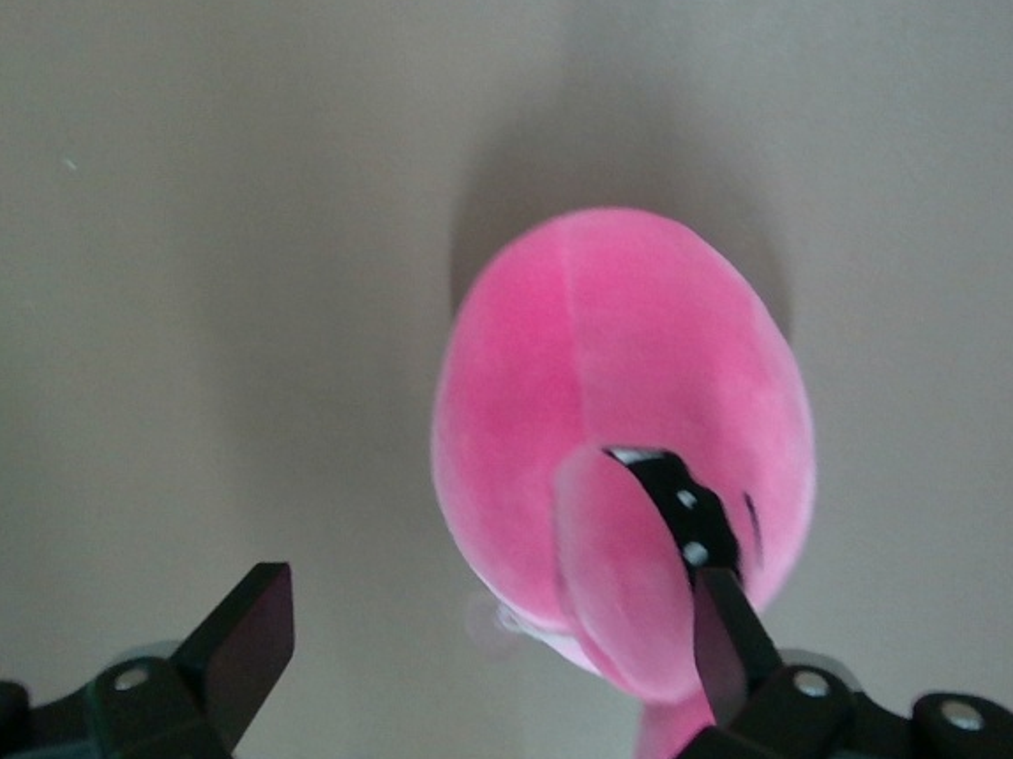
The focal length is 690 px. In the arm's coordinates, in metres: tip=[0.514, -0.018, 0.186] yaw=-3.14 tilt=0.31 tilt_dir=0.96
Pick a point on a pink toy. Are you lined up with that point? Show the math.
Pink toy: at (613, 345)
Spot straight below the gripper: (528, 516)
Gap right in the image ≈ 0.023 m
Gap up in the image ≈ 0.048 m
Image right, in the arm's axes = (cos(yaw), sin(yaw)) = (cos(-3.14), sin(-3.14)) = (-1.000, -0.002)
Image up, in the arm's axes = (-sin(yaw), cos(yaw)) = (0.002, -1.000)
Move = gap right × image right + gap up × image up = 0.023 × (-1.000, -0.002) + 0.048 × (0.002, -1.000) = (-0.023, -0.048) m
New position = tip + move = (0.514, -0.018) + (-0.023, -0.048) = (0.491, -0.066) m
Distance to move = √((-0.023)² + (-0.048)²) = 0.053 m
Lined up (within 0.02 m)? 0.053 ≥ 0.02, so no
